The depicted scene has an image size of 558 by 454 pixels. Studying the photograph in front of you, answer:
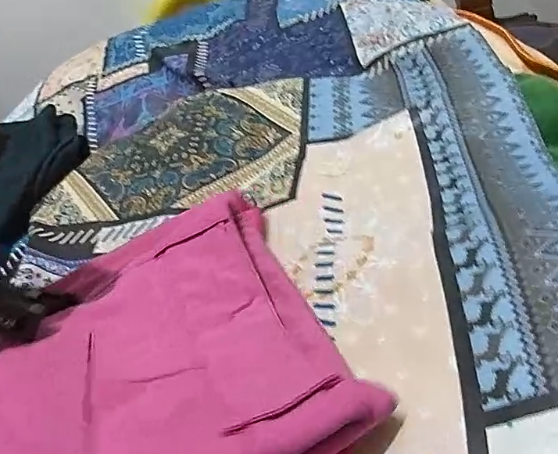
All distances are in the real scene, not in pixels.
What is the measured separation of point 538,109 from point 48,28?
1.575 meters

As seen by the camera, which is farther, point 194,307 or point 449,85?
point 449,85

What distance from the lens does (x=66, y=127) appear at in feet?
1.818

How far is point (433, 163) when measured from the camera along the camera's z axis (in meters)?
0.318

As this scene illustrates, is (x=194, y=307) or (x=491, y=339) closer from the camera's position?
(x=491, y=339)

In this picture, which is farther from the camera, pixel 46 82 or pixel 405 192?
pixel 46 82

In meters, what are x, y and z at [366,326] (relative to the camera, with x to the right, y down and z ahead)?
(0.041, 0.046, 0.221)

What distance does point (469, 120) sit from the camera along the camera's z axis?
13.12 inches

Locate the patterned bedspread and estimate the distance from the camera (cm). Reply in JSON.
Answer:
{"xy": [540, 266], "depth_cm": 18.7}

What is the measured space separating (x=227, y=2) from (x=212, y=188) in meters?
0.518

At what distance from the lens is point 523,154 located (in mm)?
296

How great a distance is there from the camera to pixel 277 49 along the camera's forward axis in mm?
593

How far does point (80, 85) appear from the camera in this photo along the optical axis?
0.725 m

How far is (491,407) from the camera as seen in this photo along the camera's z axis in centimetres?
15.8

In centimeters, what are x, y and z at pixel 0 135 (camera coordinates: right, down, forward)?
(-13.7, -5.4, 21.3)

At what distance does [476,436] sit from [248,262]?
13.6 centimetres

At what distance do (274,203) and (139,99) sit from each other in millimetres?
409

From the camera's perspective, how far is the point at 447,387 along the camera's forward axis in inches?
6.87
